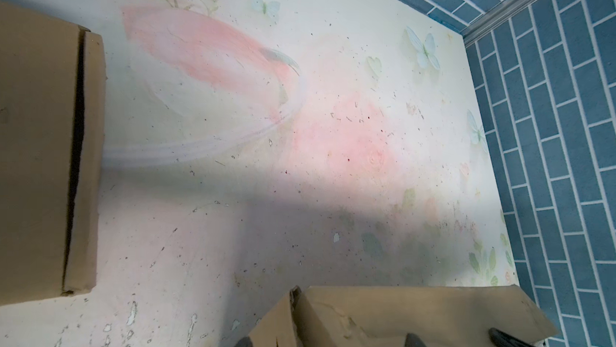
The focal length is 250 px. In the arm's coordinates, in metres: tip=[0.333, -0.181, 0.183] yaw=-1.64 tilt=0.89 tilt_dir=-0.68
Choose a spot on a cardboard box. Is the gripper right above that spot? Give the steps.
Cardboard box: pixel (43, 56)
Going straight down, the gripper lands at: (214, 298)
Gap right in the picture ≈ -0.124 m
Gap up in the picture ≈ 0.147 m
Picture right, in the arm's axes = (cos(yaw), sin(yaw)) = (cos(-1.64), sin(-1.64)) = (-0.069, -0.998)
Picture up, in the arm's axes = (-sin(yaw), cos(yaw)) = (0.998, -0.069)
Move = gap right × picture right + gap up × picture up = -0.124 × (-0.069, -0.998) + 0.147 × (0.998, -0.069) = (0.155, 0.114) m
Goal = tip + move = (0.333, -0.181) + (0.155, 0.114) = (0.488, -0.067) m
Distance to move = √(0.155² + 0.114²) = 0.192 m
Lined up (within 0.02 m)? 0.192 ≥ 0.02, so no
